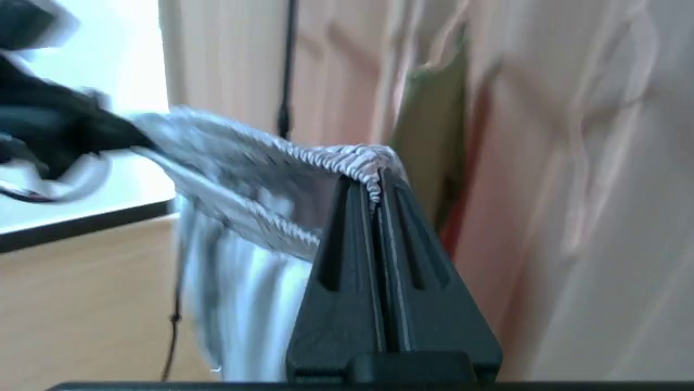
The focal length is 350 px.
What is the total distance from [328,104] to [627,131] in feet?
1.710

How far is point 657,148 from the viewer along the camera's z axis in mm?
402

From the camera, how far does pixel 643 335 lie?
0.456m

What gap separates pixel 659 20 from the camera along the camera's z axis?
37.3 centimetres

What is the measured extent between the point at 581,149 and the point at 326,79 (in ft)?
1.592

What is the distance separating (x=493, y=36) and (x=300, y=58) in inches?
16.76

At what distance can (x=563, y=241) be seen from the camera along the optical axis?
0.506m

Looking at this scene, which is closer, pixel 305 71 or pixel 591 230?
pixel 591 230

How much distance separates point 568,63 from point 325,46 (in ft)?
1.468

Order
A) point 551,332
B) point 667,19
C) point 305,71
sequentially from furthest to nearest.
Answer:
point 305,71 → point 551,332 → point 667,19

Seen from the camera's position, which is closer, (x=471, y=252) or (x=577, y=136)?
(x=577, y=136)

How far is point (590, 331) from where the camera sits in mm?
504

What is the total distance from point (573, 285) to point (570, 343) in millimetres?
97

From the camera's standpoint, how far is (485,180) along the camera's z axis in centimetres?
56.9

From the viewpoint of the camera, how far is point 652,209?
420 millimetres

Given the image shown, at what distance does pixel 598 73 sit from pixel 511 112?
4.37 inches

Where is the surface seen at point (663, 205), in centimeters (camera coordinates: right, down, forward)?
(37.5, 1.1, 41.1)

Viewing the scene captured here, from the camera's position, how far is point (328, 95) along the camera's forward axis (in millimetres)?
750

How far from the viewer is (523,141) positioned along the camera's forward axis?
50.6 cm

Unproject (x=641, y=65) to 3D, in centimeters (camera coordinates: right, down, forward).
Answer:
(33.3, -14.7, 39.2)

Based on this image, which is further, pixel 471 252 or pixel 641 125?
pixel 471 252

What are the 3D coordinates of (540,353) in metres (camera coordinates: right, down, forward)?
(0.319, 0.257, 0.570)

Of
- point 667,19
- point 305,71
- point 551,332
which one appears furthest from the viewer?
point 305,71
